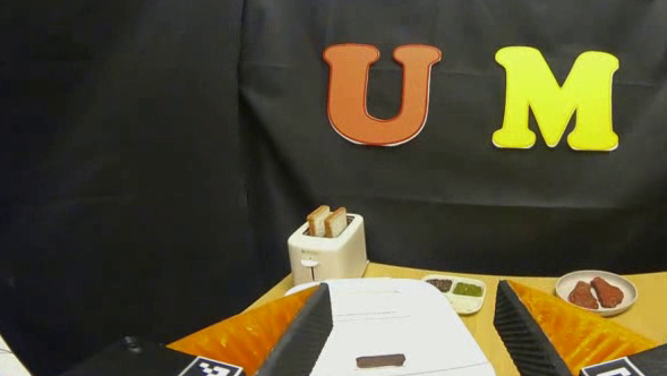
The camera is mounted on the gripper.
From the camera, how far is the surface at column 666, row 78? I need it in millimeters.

581mm

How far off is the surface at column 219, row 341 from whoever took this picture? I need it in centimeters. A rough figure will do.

10cm

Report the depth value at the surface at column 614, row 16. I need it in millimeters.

607mm

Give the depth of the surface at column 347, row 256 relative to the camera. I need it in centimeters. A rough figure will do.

72cm

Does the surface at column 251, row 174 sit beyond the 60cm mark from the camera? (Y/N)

Y

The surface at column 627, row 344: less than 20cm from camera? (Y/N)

Y

